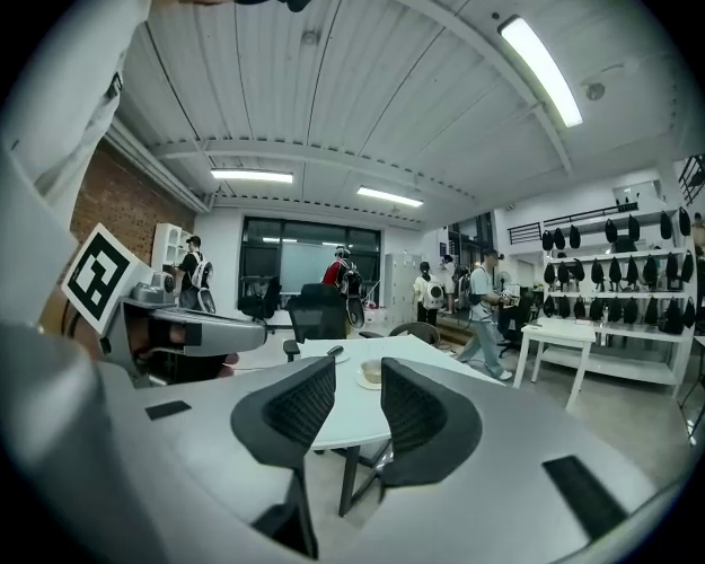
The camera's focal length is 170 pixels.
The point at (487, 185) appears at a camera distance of 2.25 m.
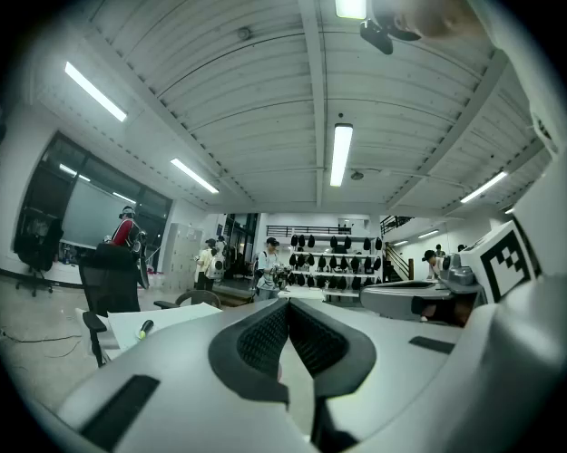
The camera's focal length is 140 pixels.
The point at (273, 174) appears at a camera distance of 2.68 m.
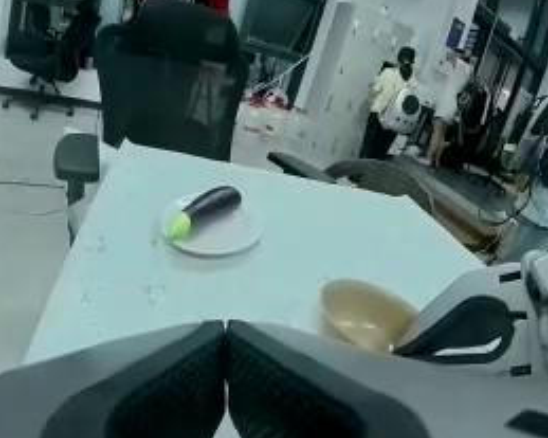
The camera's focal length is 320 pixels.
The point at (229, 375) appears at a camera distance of 0.11 m.
